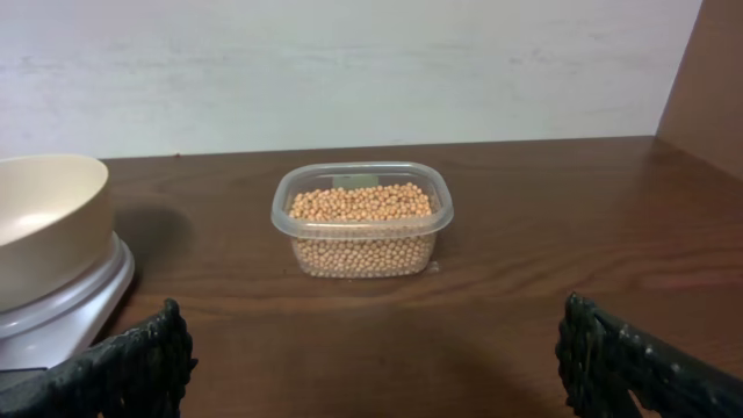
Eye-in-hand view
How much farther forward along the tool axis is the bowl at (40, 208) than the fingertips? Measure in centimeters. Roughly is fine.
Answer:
24 centimeters
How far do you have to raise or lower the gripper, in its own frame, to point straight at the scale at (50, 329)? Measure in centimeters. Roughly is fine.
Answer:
13 centimeters down
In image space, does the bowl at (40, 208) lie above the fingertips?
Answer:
Yes
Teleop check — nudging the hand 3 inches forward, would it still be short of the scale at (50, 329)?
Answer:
Yes
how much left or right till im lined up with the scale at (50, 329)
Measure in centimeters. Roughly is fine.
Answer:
24 centimeters to the left
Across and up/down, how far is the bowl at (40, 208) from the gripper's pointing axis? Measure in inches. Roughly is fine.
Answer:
12 inches to the left, 3 inches down
